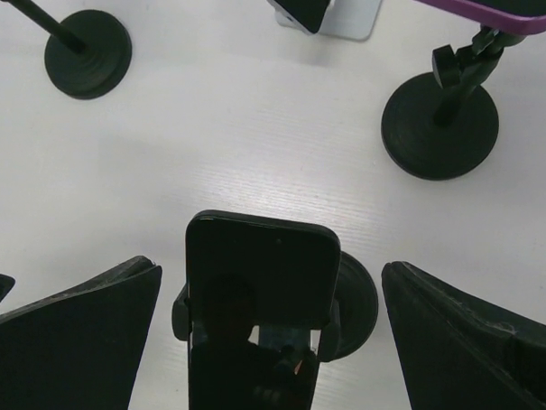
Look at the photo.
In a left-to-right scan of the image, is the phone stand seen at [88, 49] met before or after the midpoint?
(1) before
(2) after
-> 1
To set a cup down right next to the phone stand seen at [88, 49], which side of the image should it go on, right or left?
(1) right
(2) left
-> 2
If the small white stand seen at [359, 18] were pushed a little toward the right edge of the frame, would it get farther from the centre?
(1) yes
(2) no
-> 1
